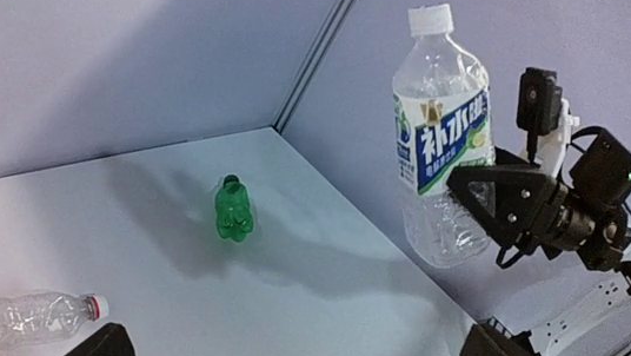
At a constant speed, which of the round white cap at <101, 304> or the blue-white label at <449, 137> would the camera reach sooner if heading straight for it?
the blue-white label

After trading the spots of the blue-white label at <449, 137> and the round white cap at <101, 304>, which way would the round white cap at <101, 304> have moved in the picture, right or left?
right

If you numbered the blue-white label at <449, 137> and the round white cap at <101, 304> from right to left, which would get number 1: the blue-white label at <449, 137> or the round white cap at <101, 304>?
the blue-white label

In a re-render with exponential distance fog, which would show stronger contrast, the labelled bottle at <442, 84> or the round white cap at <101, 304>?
the labelled bottle

